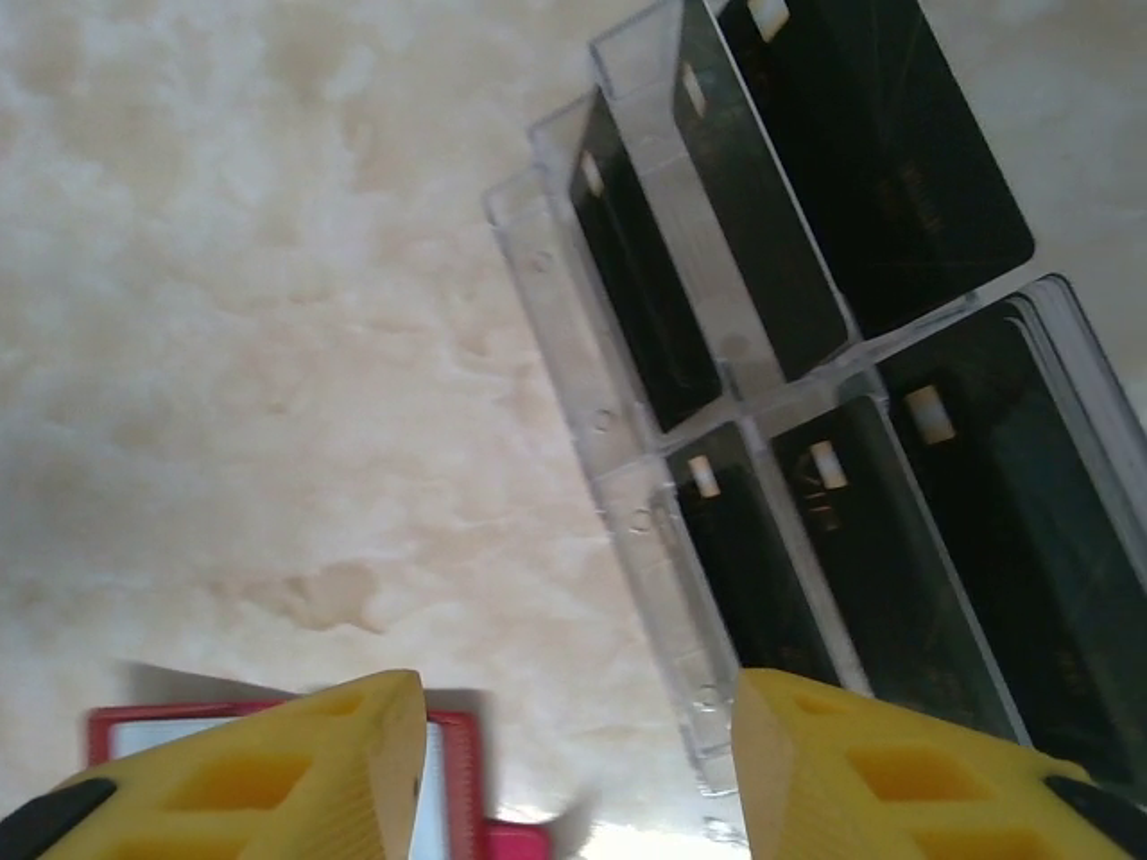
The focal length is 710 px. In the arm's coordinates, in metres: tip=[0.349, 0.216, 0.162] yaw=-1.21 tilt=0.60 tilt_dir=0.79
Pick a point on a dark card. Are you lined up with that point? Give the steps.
Dark card: at (658, 326)
Where the gripper would land, going straight down: (698, 581)
Gap right in the picture ≈ -0.002 m
Gap up in the picture ≈ 0.072 m
Picture right, in the arm's axes = (cos(yaw), sin(yaw)) = (cos(-1.21), sin(-1.21)) = (0.353, -0.936)
Picture up, in the arm's axes = (-sin(yaw), cos(yaw)) = (0.936, 0.353)
Move = gap right · picture right + gap up · picture up = -0.002 · (0.353, -0.936) + 0.072 · (0.936, 0.353) = (0.067, 0.027) m
New position = tip + move = (0.349, 0.216) + (0.067, 0.027) = (0.416, 0.243) m
Length of the move = √(0.067² + 0.027²) = 0.072 m
Lined up (within 0.02 m)? 0.072 ≥ 0.02, so no
